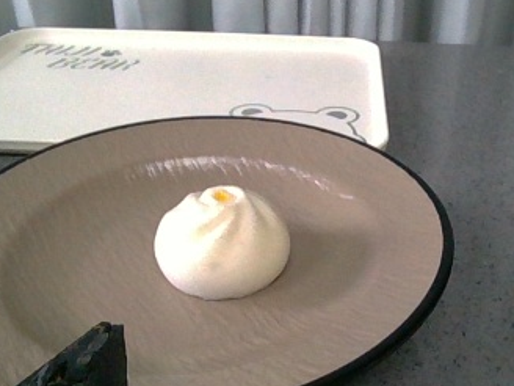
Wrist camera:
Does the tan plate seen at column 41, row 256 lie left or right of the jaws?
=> For the tan plate seen at column 41, row 256, it's left.
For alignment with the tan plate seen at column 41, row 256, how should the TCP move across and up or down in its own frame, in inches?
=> It's 5.2 in to the left and 3.6 in down.
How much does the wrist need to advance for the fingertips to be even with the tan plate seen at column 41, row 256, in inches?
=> It's 6.0 in.
